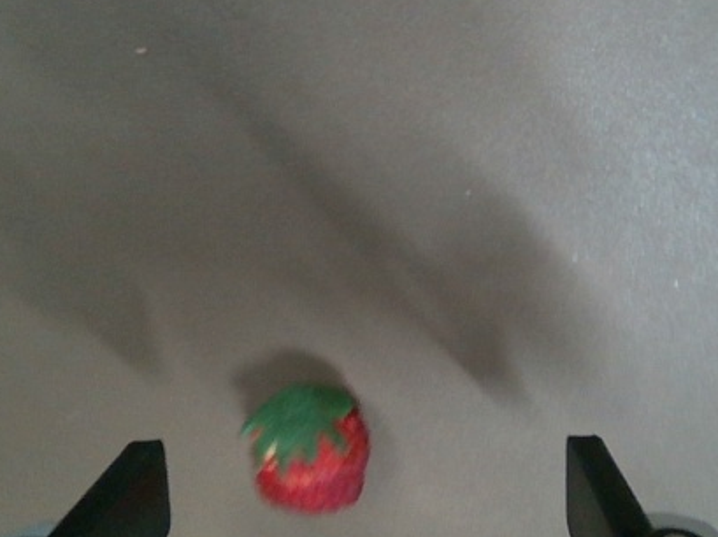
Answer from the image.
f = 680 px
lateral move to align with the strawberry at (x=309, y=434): Left 1.5 cm
